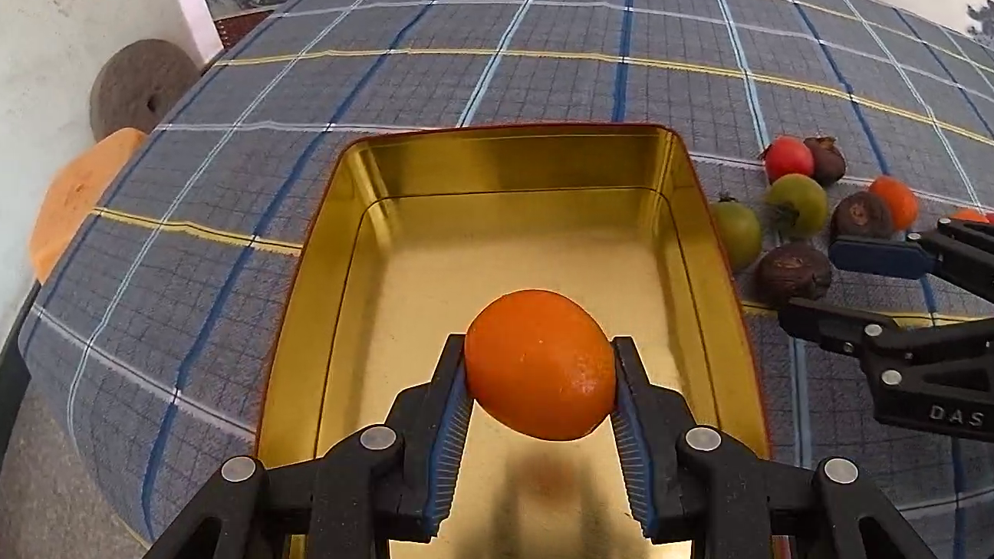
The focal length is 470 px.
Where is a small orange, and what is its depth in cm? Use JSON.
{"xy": [541, 372], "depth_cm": 9.9}
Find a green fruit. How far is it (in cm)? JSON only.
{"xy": [797, 202], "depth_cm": 22.4}
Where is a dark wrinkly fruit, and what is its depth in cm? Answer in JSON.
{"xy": [797, 268], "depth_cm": 20.1}
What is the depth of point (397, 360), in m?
0.20
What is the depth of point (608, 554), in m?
0.15
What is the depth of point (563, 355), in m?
0.10
